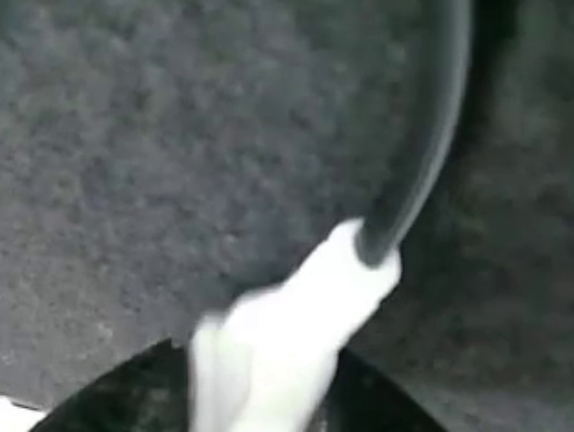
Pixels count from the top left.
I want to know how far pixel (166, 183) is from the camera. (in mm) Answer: About 105 millimetres from the camera.
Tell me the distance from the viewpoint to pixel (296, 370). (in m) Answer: Roughly 0.113 metres.
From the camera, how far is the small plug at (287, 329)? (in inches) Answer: Estimated at 4.4 inches.
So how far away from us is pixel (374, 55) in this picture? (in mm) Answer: Close to 77 millimetres.
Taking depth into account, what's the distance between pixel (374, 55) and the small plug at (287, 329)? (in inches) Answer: approx 1.8 inches
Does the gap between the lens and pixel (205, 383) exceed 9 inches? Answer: no
